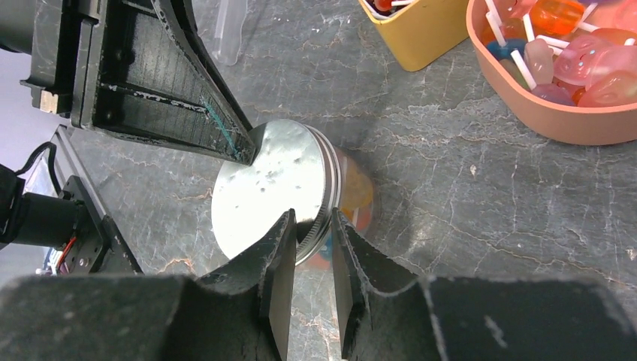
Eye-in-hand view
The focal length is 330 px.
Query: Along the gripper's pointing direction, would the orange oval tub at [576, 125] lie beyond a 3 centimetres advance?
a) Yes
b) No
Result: b
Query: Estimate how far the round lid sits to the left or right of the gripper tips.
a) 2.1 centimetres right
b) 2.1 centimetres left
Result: b
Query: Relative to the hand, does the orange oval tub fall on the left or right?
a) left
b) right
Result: b
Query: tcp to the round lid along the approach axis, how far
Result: 2.4 centimetres
